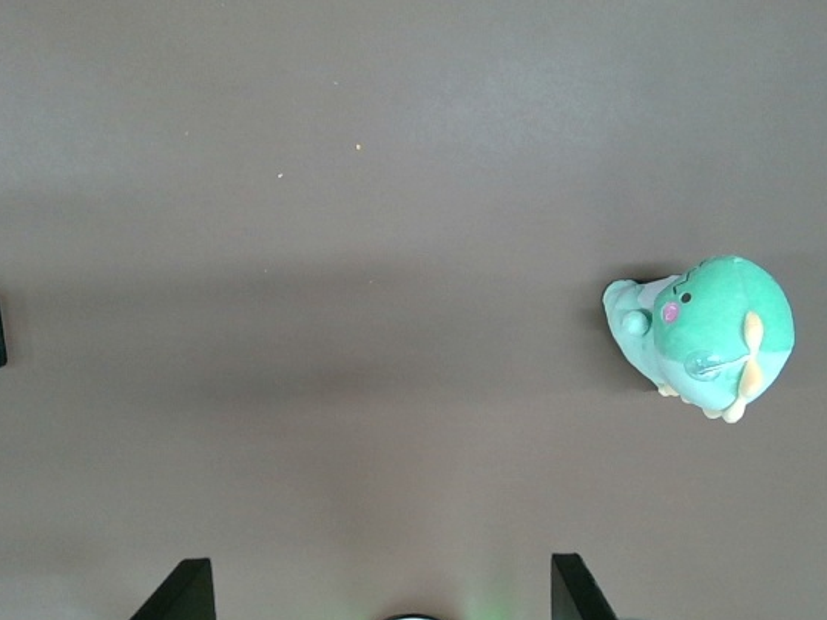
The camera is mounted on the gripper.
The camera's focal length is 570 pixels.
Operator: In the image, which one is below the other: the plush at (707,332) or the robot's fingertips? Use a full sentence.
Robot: In the image, the robot's fingertips are below the plush at (707,332).
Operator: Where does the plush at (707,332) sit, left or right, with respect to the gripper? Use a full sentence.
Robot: In the photo, the plush at (707,332) is found to the right of the gripper.
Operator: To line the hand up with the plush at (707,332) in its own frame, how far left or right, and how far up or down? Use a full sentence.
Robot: To center the plush at (707,332) on the tool axis, the gripper moves 23.3 cm to the right and 4.7 cm up.
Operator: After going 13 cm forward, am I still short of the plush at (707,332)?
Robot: Yes
